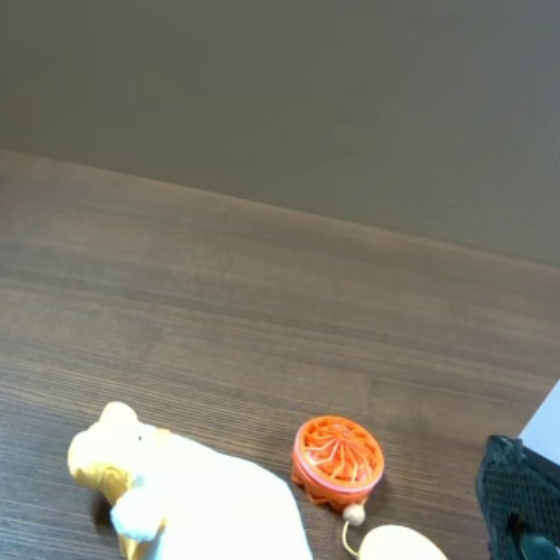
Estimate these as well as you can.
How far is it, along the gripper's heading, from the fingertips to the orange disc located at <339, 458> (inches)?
Roughly 5.6 in ahead of the tips.
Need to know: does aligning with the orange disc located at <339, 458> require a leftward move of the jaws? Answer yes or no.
No
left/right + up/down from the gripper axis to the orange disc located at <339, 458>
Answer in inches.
It's 2.3 in to the right and 5.7 in down.
